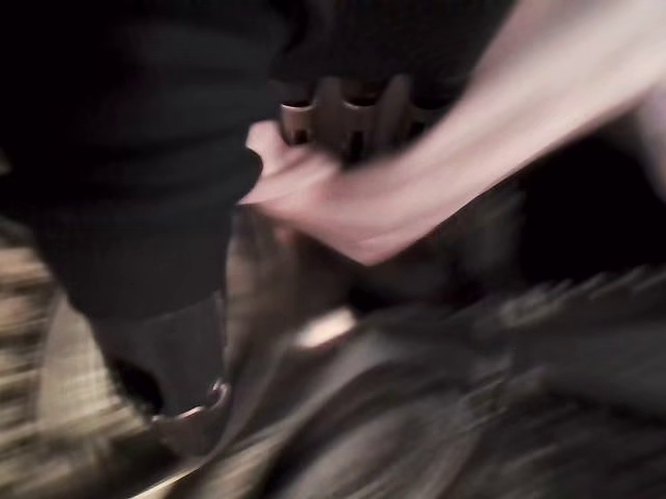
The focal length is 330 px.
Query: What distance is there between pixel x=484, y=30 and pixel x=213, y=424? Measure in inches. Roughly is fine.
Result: Roughly 4 inches.
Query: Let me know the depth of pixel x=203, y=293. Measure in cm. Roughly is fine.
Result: Roughly 7 centimeters.
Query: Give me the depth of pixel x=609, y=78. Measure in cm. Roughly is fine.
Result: Roughly 10 centimeters.
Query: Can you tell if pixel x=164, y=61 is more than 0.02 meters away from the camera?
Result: Yep.
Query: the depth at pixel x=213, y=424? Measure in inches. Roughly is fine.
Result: Roughly 4 inches.
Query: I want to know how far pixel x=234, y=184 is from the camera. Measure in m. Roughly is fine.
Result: Roughly 0.06 meters.
